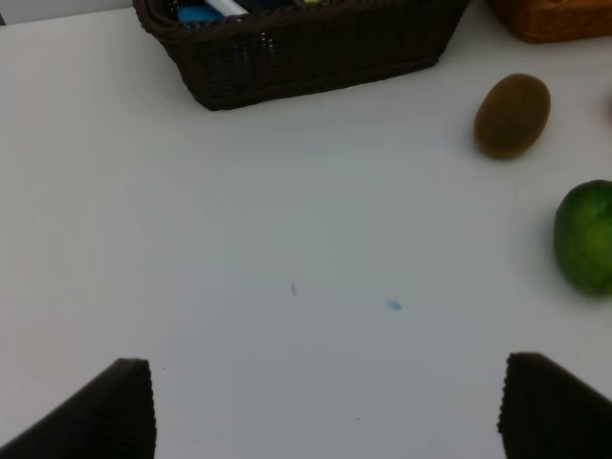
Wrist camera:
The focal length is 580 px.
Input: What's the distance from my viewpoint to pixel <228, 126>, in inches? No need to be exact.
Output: around 20 inches
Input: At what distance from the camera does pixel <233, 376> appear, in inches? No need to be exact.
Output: around 15 inches
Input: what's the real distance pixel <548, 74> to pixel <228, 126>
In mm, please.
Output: around 314 millimeters
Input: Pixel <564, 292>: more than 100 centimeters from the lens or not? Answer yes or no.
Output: no
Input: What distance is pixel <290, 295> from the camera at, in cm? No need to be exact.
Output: around 41 centimeters
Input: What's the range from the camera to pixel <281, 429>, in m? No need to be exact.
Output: around 0.35 meters
